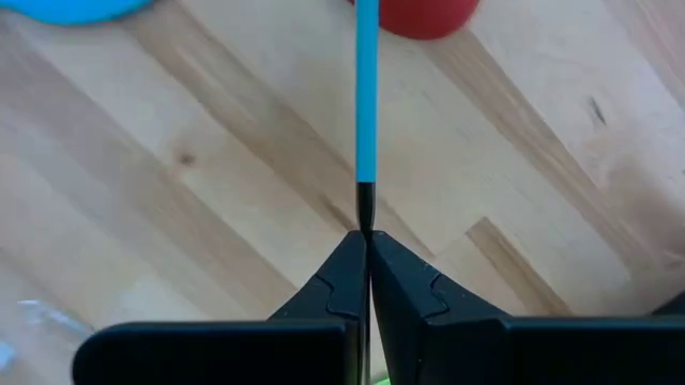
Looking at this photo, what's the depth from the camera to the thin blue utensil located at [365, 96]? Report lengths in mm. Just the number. 110
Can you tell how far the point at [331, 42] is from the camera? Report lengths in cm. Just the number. 13.8
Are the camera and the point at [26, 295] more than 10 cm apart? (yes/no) yes
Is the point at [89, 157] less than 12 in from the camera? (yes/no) yes
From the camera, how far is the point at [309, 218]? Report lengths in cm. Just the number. 15.7
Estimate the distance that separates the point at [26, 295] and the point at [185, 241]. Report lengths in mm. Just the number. 87
